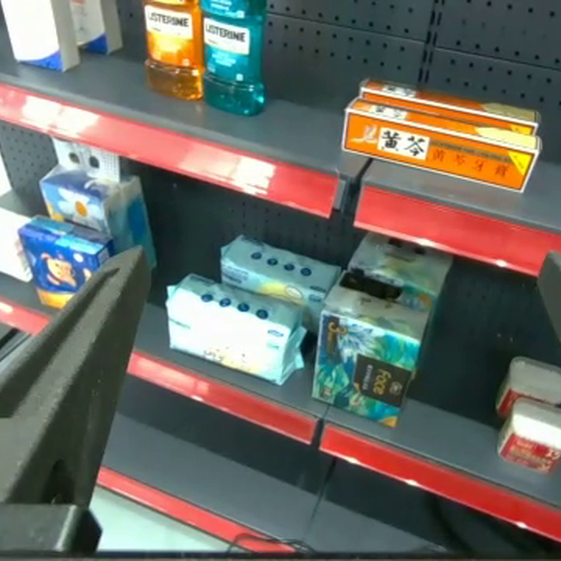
**Give me the depth of the white box seen at x=38, y=24.**
59.3 cm

**The orange box seen at x=488, y=155 less wide than 3 cm?**
no

**Estimate the actual length of the orange box seen at x=488, y=155.**
18.1 cm

